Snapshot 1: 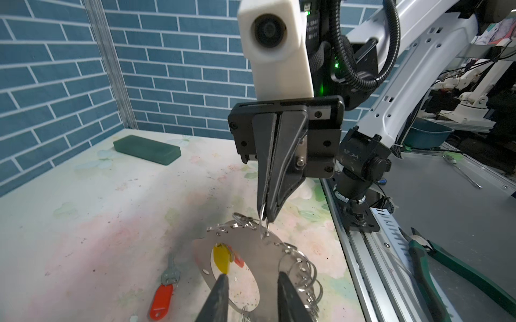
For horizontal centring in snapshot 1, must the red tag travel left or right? right
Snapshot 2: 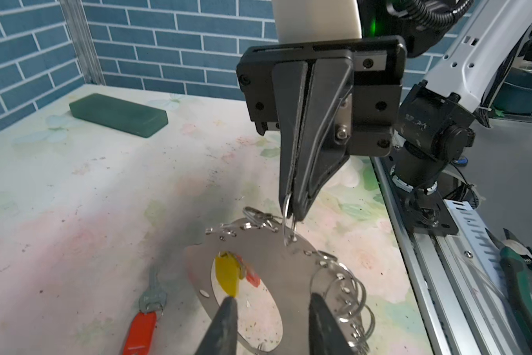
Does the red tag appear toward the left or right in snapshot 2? left
